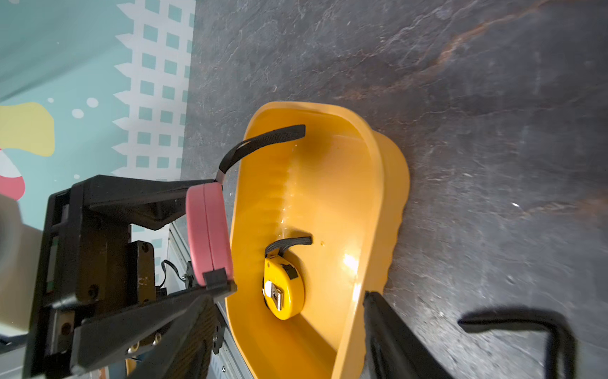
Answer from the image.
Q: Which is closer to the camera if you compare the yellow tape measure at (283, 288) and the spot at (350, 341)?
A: spot at (350, 341)
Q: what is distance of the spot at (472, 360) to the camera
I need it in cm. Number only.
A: 16.6
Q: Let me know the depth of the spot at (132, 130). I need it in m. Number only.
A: 0.570
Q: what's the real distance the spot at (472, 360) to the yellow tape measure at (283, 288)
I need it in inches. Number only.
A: 6.4
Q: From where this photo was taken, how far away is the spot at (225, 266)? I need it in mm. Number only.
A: 132
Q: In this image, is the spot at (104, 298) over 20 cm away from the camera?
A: No.
